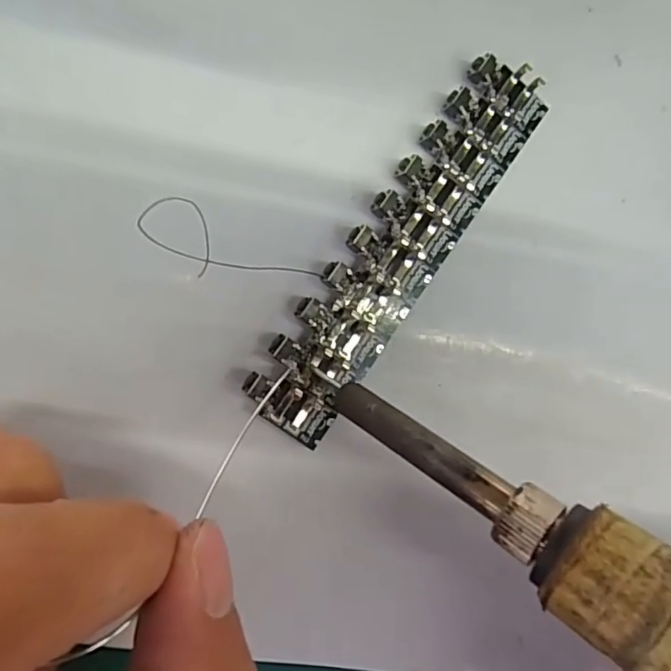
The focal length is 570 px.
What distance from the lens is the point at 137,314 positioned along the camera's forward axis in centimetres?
14.1

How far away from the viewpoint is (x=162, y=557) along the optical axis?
0.093 m

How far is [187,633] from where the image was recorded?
0.310 feet

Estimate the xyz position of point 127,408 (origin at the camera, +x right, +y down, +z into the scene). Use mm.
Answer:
(-51, 18, 139)

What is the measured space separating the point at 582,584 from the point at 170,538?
0.223 ft

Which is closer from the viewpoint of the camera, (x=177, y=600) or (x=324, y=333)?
(x=177, y=600)

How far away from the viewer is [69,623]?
0.072 meters

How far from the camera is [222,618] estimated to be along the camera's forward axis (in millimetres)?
100

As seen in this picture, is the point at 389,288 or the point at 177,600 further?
the point at 389,288

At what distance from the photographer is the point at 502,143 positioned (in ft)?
0.495

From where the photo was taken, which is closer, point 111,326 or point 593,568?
point 593,568

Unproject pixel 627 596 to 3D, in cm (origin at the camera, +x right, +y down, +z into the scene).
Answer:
(4.5, 4.0, 8.8)

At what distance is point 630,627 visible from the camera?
0.284ft

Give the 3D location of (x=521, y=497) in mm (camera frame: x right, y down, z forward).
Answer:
(34, 29, 103)

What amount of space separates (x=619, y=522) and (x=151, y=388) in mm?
105

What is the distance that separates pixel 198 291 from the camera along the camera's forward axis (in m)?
0.141

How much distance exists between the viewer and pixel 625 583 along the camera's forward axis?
88 mm

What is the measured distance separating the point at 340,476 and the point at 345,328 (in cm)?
3.7

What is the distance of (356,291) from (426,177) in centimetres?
3.5

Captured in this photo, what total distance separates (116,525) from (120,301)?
0.232ft

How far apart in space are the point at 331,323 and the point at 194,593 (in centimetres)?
6.8
